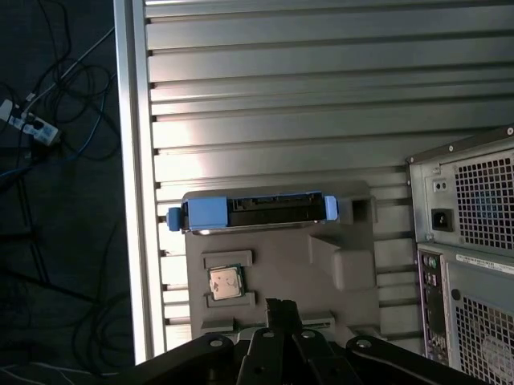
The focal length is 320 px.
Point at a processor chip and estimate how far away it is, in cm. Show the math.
Location: (226, 282)
Opposite edges: (209, 285), (241, 280)
Size in pixels = √((241 - 209)² + (285 - 280)²) = 32 px
Real size ≈ 3.5 cm
Distance = focal length × real size / size in pixels = 320 × 3.5 / 32 = 35.0 cm
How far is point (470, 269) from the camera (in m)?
0.28
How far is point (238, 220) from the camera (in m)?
0.22
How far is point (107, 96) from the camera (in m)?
1.19
